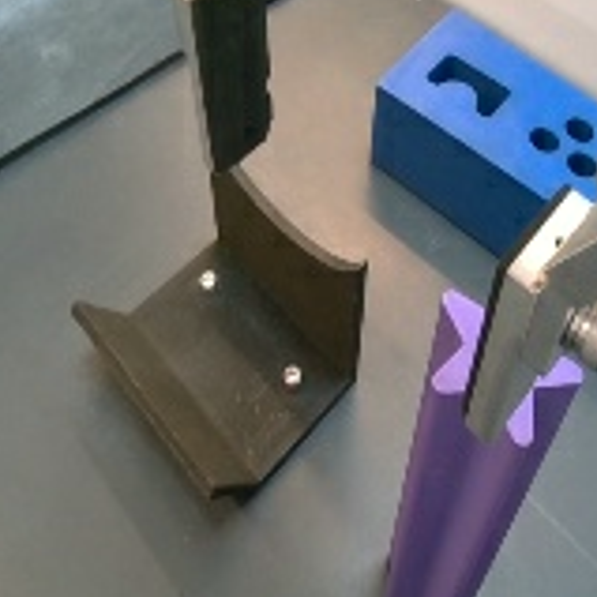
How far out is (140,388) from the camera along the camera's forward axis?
29.7 centimetres

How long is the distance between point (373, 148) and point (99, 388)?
0.23 meters

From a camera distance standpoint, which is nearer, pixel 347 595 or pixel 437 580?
pixel 437 580

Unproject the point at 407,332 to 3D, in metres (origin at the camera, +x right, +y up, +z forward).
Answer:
(0.067, -0.016, 0.359)

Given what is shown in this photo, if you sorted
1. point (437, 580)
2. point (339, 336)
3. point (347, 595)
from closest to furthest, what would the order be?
point (437, 580) < point (347, 595) < point (339, 336)

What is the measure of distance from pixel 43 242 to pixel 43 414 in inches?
4.13

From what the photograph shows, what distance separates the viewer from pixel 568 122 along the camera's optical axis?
38.1 centimetres

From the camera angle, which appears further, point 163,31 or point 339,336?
point 163,31

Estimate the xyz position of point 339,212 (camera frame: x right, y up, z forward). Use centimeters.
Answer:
(2.9, 4.4, 41.2)

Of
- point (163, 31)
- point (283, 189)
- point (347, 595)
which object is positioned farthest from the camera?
point (163, 31)

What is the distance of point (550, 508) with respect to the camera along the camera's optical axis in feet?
0.98

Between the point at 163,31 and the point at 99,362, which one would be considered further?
the point at 163,31

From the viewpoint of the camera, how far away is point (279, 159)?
0.44 meters

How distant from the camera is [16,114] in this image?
0.44m

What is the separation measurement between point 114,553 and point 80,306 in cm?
10.2

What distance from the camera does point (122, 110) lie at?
46.8cm

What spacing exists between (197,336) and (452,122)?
19.0 centimetres

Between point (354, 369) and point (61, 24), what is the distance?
30.5 cm

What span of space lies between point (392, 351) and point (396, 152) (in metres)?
0.12

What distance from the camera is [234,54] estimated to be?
14.6 centimetres

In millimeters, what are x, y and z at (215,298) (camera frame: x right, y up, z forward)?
(-50, -1, 364)

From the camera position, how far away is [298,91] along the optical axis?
47.9 centimetres

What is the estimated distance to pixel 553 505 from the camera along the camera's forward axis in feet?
0.99
